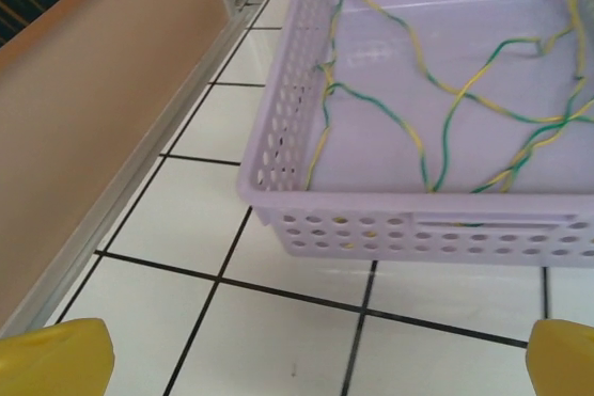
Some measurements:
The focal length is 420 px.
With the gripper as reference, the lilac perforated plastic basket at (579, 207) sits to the right.
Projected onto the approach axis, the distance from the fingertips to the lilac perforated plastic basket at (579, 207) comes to 0.090 metres.
